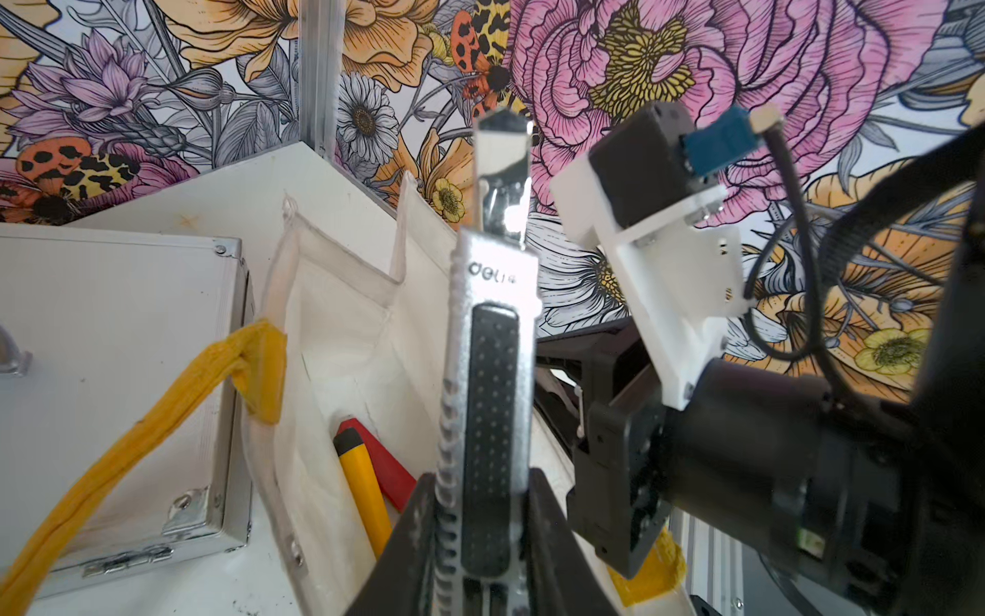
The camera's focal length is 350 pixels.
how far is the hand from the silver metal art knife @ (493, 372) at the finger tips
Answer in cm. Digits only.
3.8
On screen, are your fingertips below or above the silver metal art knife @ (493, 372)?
below
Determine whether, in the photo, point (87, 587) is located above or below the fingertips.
below
